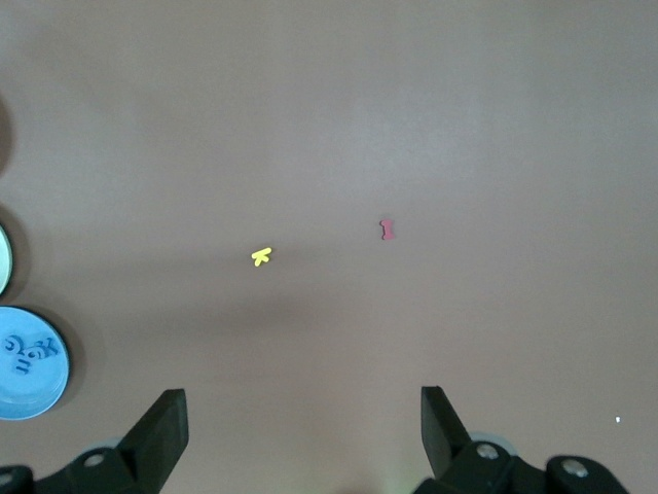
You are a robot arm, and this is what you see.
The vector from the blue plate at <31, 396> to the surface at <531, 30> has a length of 101.8 cm.
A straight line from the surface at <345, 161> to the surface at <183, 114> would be 26.6 cm long.
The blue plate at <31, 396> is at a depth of 68.5 cm.
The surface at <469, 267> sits 65.6 cm from the camera.
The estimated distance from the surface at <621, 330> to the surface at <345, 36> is 66.4 cm.
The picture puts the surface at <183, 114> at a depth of 62.4 cm.
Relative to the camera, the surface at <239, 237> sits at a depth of 65.1 cm.
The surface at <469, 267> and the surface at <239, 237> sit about 38.2 cm from each other.
